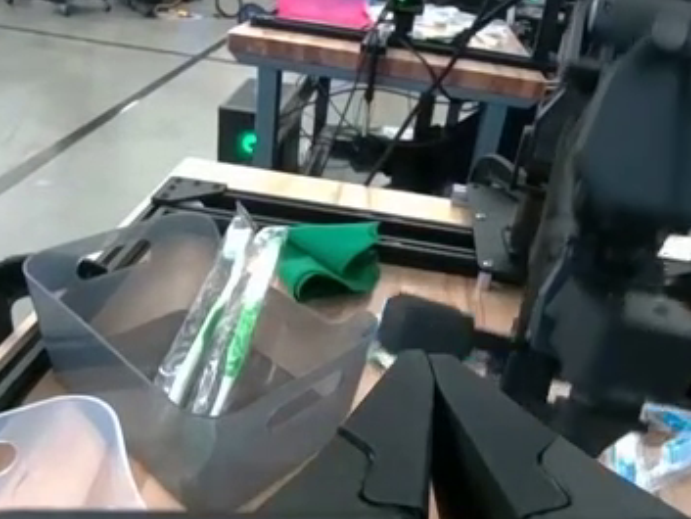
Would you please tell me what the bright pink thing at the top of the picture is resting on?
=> A wooden-topped table
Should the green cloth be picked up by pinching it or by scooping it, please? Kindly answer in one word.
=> Pinching
Pixel (314, 69) or pixel (196, 224): which one is farther away from the camera?
=> pixel (314, 69)
Is the distance from the camera to pixel (355, 357) smaller than the distance from the camera to pixel (257, 259)?
=> yes
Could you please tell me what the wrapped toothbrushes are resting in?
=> The wrapped toothbrushes are resting in a translucent grey bin.
Depth of the grey bin @ (132, 318) from the viewer? Answer in centimetres.
=> ~47.5 centimeters
